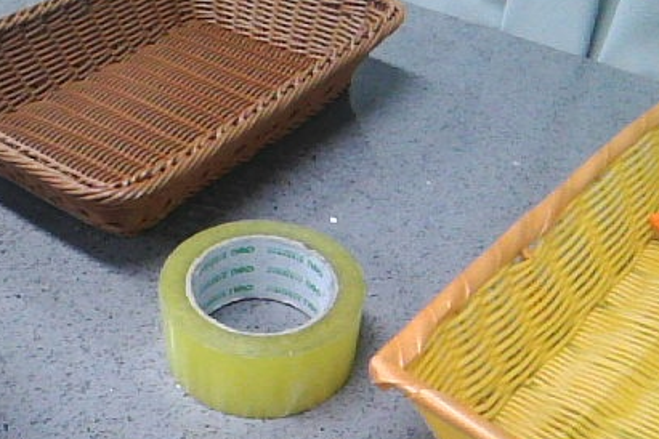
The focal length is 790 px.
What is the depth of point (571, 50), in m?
0.714
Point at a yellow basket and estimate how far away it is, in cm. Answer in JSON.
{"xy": [550, 367], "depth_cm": 42.5}
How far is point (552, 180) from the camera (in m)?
0.572
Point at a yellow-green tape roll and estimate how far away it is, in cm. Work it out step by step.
Pixel: (244, 374)
Opposite edges: (162, 319), (359, 319)
Span in the image = 359 − 162 = 197 px
True span ≈ 10.2 cm
Distance = focal length × true span ÷ span in the image = 790 × 10.2 ÷ 197 = 40.9 cm
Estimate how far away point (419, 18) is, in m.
0.766
